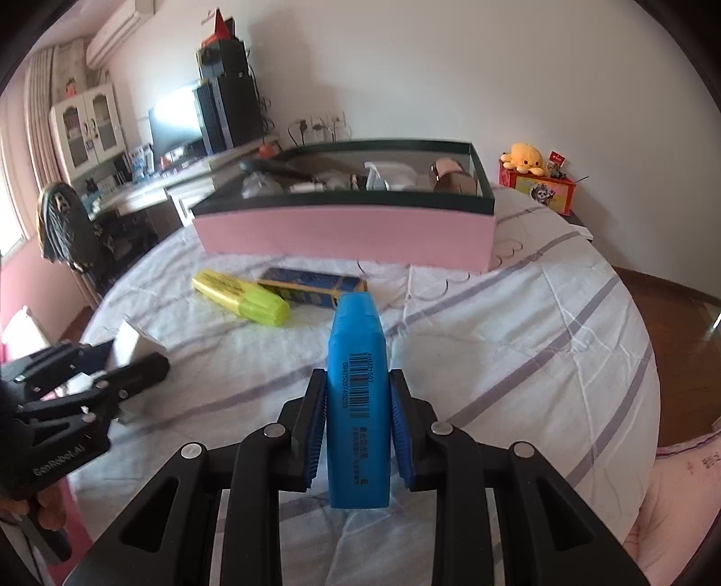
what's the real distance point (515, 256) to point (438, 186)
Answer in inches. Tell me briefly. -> It comes to 4.2 in.
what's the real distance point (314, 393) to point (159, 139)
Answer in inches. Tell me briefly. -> It comes to 75.6 in.
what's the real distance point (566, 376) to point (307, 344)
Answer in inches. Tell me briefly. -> It comes to 5.9 in.
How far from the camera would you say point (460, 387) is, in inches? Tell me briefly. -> It's roughly 4.9 in from the lens.
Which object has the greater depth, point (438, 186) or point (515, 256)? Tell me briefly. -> The farther one is point (438, 186).
